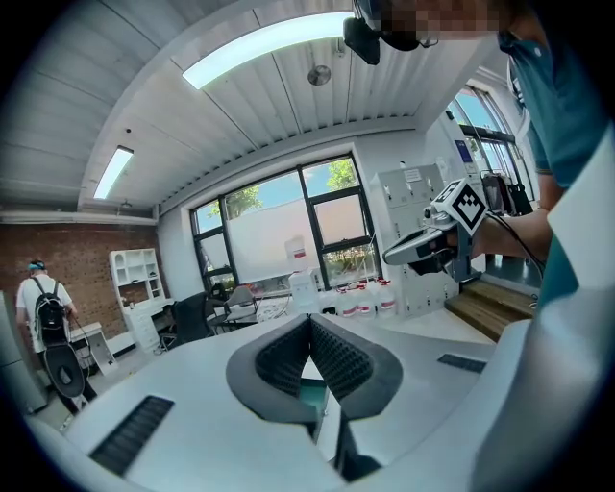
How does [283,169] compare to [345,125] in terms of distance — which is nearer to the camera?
[345,125]

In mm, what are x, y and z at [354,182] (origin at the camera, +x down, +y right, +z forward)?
(-1152, 874, 2545)

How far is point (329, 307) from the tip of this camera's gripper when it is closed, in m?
2.427

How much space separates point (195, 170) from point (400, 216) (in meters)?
3.578

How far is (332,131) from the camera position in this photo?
6.908ft

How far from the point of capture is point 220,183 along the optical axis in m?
2.569

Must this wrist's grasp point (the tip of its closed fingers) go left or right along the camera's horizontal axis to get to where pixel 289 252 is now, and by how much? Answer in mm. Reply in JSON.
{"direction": "left", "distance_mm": 269}

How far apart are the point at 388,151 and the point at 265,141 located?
2.154m

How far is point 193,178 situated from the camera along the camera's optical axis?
244.3 cm

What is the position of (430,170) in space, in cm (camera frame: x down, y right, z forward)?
(-101.6, 172.2, 153.9)

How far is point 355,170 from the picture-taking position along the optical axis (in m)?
2.501

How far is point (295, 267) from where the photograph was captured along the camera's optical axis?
6.898 feet

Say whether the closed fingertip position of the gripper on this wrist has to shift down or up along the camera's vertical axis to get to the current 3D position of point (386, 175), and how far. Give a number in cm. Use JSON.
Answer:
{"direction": "up", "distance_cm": 94.2}

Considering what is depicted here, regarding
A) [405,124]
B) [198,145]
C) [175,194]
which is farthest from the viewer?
[175,194]

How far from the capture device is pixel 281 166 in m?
2.528

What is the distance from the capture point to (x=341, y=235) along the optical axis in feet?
8.712

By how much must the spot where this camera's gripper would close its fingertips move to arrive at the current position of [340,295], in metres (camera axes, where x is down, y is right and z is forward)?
(0.746, 0.493, 1.995)

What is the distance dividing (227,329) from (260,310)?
137.3cm

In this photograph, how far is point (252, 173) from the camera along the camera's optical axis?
248.8cm

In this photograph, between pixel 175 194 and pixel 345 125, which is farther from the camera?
pixel 175 194

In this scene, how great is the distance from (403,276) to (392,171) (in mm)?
1383

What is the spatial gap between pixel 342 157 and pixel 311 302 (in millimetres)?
2639

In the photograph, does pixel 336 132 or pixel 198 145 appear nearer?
pixel 198 145

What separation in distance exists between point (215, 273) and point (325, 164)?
11.165 ft

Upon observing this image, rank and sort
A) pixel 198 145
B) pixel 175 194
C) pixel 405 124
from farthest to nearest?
pixel 175 194 → pixel 405 124 → pixel 198 145

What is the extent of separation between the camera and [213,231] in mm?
3038

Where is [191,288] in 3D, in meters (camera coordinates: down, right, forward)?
(1.107, -2.802, 2.878)
